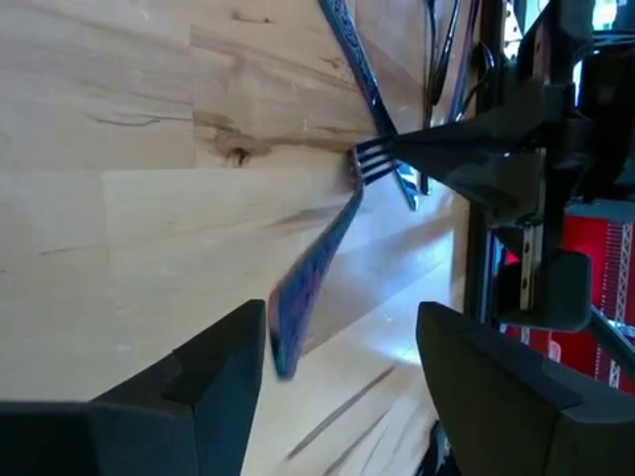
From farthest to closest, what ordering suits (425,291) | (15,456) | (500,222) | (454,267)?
(454,267) > (425,291) > (500,222) > (15,456)

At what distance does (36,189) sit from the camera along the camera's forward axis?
0.309 ft

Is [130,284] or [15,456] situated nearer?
[15,456]

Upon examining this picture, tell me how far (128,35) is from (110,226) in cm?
5.2

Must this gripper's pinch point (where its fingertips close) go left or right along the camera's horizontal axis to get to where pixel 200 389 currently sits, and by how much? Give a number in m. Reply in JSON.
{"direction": "left", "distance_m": 0.020}

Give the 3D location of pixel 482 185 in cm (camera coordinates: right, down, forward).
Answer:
(9.1, -2.9, 24.5)

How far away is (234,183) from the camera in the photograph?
0.503 feet

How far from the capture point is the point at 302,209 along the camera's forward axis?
0.194 m

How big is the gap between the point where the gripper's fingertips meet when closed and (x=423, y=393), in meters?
0.030

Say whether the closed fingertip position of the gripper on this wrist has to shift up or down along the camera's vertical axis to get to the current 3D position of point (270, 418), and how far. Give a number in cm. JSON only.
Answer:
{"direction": "down", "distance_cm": 5.9}

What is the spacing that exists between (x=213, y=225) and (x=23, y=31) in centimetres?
7.5

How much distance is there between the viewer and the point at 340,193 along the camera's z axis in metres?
0.225

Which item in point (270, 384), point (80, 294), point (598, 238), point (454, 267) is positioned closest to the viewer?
point (80, 294)

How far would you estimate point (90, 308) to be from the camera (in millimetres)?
108

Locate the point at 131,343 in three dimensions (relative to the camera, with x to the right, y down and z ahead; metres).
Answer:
(-0.054, 0.031, 0.120)

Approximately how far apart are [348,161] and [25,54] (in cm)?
16.1

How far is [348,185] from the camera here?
0.232 m

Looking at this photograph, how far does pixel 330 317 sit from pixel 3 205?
165mm

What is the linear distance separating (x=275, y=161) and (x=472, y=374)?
12.2cm

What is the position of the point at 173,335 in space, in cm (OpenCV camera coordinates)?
(-4.6, 3.1, 13.4)

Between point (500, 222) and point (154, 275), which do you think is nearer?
point (154, 275)

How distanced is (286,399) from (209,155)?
11.8 cm

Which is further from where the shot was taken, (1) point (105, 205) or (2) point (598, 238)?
(2) point (598, 238)

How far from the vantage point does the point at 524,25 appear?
1.705ft

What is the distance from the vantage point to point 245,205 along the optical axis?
0.523 ft

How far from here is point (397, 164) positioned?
0.947 feet

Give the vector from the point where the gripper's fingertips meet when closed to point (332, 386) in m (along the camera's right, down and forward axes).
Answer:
(0.005, 0.062, 0.127)
